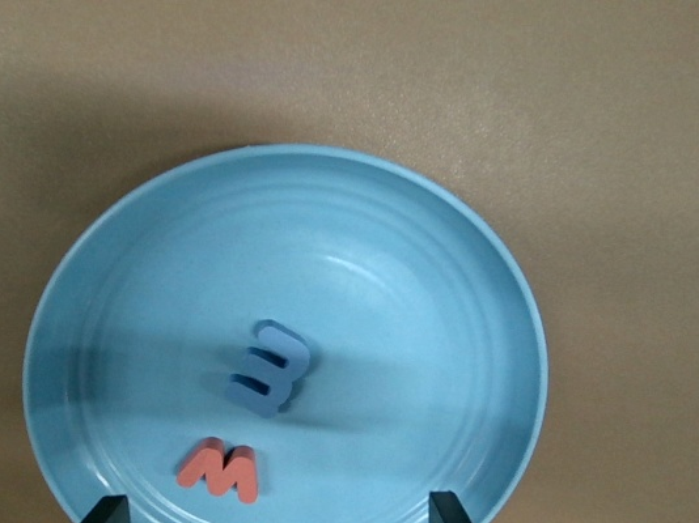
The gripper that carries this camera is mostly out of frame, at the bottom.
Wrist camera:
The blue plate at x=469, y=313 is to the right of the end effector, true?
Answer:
Yes.
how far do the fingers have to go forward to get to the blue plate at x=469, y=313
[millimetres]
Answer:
Approx. 45 millimetres.
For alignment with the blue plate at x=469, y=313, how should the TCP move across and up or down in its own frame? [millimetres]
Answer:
Right 73 millimetres / up 56 millimetres.
